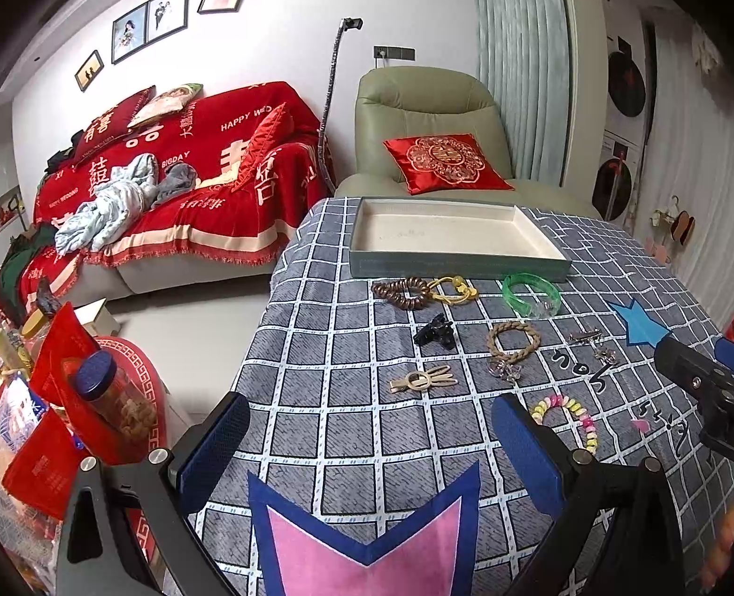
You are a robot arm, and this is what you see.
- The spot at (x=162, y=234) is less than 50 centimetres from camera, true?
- Nope
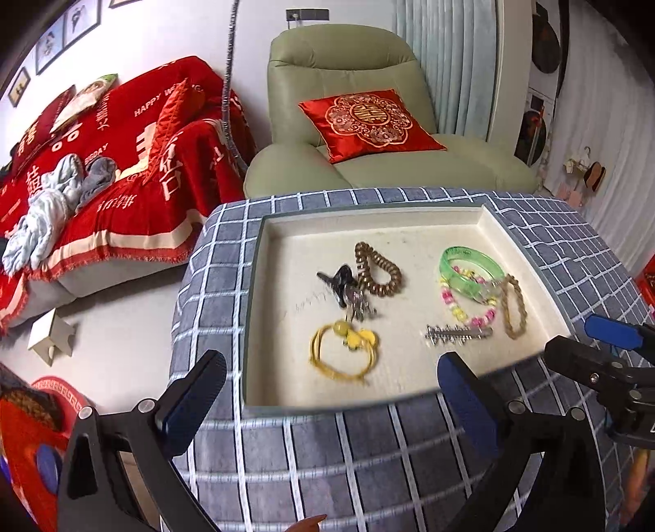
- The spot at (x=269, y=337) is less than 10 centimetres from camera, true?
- Nope
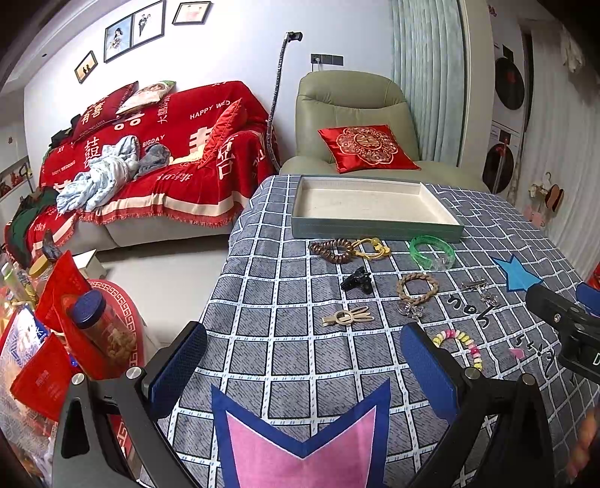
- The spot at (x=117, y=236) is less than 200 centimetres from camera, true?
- Yep
